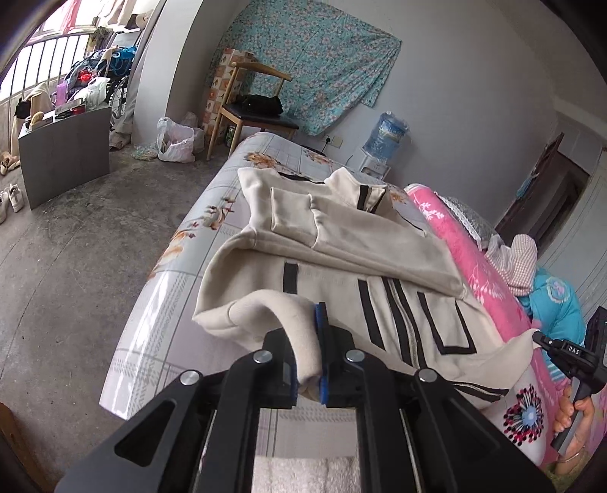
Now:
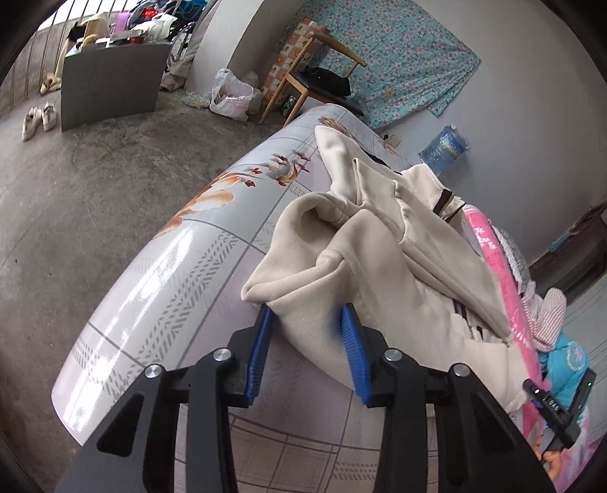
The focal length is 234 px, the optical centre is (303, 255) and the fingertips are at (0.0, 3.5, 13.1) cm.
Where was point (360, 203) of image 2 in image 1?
[272, 226]
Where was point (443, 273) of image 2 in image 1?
[362, 258]
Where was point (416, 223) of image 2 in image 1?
[330, 225]
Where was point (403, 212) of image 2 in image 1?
[316, 220]
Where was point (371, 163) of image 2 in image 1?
[289, 184]
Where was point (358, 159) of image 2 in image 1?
[274, 187]
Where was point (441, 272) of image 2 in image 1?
[360, 258]
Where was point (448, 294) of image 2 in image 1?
[374, 274]
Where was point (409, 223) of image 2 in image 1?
[322, 227]
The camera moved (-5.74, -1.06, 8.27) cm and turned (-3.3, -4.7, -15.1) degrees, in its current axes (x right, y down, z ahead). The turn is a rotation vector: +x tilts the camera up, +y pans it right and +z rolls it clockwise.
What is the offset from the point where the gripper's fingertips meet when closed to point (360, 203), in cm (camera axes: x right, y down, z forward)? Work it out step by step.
In image 1: (272, 226)
Lens distortion: small
With the camera's turn undone = (272, 226) rotated by (3.3, 4.7, 15.1) degrees = (301, 208)
Shift in x = 301 - 360 = -59 px
Pixels from centre = 301 - 303 = -2 px
Depth = (focal length · move right - pixels from centre · move ahead) / shift = (234 · (-5.74) - (-2) · 8.27) / (-59) = (-1343.16 - (-16.54)) / (-59) = -1326.62 / (-59) = 22.5 cm
Right of the camera ≈ 5.7 cm
Down from the camera ≈ -5.1 cm
Offset = (right, down, depth) - fingertips = (5.7, -5.1, 22.5) - (0.0, 3.5, 13.1) = (5.7, -8.6, 9.4) cm
Between the fingers? no
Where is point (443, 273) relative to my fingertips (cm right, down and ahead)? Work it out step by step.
In image 1: (362, 258)
Lens distortion: too large to triangulate
Estimated depth ≈ 24.3 cm
Right of the camera ≈ 16.7 cm
Down from the camera ≈ 2.1 cm
Offset = (right, down, depth) - fingertips = (16.7, 2.1, 24.3) - (0.0, 3.5, 13.1) = (16.7, -1.4, 11.2) cm
Between the fingers? no
